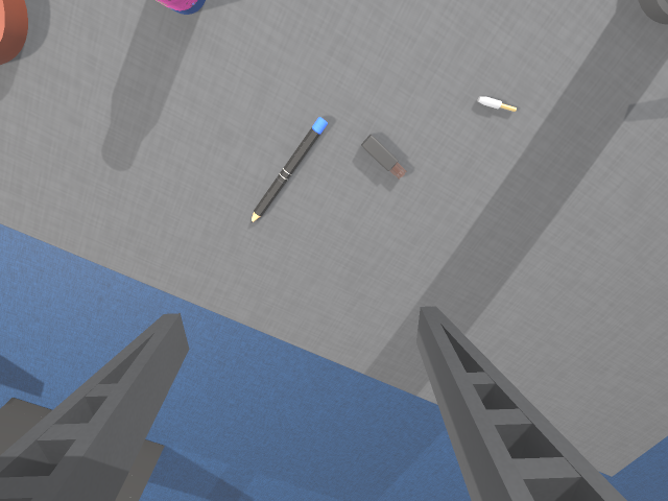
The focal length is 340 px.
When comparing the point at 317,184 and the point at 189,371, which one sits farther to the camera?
the point at 189,371

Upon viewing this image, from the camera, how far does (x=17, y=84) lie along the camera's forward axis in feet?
1.064

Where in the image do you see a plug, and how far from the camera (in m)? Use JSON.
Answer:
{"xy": [383, 157], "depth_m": 0.344}

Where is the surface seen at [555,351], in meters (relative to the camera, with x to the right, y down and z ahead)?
(0.308, 0.140, 0.468)

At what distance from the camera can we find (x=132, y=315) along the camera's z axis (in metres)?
1.271

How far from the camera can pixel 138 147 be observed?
35.0 centimetres

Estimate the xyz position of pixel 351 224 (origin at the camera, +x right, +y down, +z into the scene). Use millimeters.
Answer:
(20, -29, 388)

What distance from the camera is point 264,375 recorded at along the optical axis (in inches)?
55.12

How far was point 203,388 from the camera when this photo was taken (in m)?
1.427

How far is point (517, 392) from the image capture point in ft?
0.224

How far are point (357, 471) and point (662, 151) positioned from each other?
5.847 ft

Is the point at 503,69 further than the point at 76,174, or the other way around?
the point at 76,174

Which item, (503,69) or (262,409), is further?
(262,409)

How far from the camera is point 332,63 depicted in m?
0.321

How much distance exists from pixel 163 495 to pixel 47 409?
2.367ft

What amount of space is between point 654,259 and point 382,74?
0.398m

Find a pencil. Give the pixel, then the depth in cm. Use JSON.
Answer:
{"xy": [289, 168], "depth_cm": 35.1}

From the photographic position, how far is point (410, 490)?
68.11 inches

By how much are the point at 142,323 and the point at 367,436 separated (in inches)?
43.20
